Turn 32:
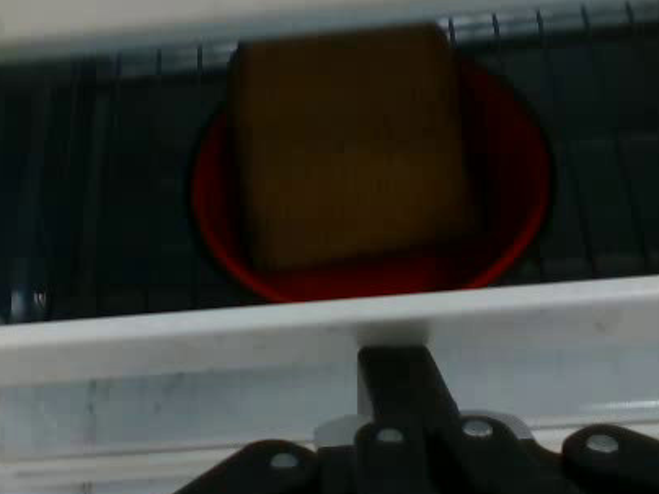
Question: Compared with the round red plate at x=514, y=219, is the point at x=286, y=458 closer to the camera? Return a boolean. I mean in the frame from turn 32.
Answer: True

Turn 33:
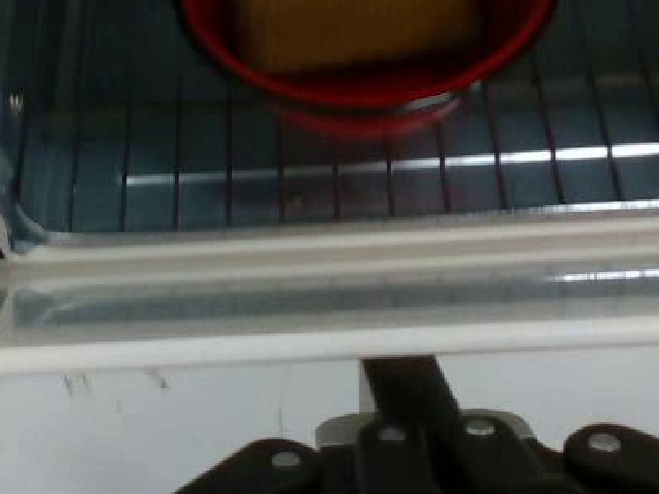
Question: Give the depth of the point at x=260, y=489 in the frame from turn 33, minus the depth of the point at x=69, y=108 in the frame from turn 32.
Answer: -36.0 cm.

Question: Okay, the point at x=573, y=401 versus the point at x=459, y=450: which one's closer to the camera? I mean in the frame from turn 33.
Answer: The point at x=459, y=450.

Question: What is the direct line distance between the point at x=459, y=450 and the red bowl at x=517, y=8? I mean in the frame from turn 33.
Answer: About 29.1 cm.

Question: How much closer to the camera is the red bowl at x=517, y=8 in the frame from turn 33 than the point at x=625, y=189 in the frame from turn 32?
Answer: 6.8 cm.

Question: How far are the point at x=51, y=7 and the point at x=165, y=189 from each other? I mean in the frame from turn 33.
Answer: About 10.6 cm.

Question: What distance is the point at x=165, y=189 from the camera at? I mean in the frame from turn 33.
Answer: About 43.5 cm.

